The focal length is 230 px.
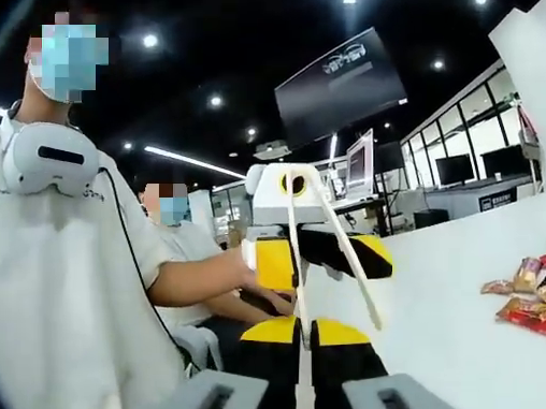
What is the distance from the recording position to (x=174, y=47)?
1.779 metres

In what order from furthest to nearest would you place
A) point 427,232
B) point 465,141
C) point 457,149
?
point 457,149 > point 465,141 > point 427,232

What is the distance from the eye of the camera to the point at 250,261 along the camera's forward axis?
169 mm

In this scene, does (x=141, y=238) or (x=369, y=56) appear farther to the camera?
(x=369, y=56)

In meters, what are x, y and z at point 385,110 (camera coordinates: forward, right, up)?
(0.673, 0.381, 0.340)

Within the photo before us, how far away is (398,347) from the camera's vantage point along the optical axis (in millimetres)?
149

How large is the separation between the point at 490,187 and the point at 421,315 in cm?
216.3

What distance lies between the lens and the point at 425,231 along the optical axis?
554mm

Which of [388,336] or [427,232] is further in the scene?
[427,232]

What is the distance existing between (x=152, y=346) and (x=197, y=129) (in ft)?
12.201

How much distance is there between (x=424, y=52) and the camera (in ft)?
6.715

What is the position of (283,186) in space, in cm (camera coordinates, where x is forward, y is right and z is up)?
(21.9, 1.0, 1.8)

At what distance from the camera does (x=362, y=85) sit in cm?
70.8

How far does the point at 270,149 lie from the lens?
15.730 feet

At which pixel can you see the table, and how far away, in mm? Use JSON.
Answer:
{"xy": [461, 353], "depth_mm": 100}

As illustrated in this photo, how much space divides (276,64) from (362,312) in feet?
9.390

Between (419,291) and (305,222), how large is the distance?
186 mm

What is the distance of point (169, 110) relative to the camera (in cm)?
281.4

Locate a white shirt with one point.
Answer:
(42, 267)
